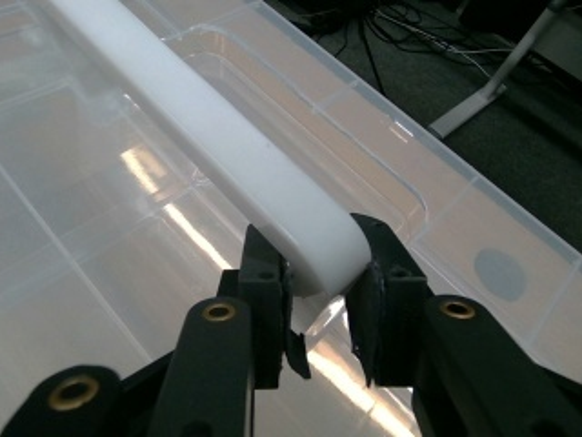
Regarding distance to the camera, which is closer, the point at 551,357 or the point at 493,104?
the point at 551,357

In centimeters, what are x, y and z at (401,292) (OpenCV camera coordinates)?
(2.1, 1.4, 7.7)

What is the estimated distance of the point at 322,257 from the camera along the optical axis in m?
0.092

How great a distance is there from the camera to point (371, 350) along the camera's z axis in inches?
3.22

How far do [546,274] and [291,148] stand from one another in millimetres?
261

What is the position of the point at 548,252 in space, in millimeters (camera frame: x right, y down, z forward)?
(244, 32, 378)

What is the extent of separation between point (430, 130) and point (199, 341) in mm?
1453

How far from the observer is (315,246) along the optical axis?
9.2 centimetres

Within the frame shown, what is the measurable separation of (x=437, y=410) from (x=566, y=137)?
1861 millimetres

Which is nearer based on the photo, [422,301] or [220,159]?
[422,301]

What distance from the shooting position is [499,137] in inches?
58.25

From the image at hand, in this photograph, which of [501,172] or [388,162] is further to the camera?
[501,172]

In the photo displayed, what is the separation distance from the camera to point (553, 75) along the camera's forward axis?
170.7 centimetres

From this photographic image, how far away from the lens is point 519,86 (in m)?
1.677

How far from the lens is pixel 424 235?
359 millimetres

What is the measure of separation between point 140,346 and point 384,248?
8.19 inches

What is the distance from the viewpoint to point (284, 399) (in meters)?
0.257

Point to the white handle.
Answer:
(244, 155)
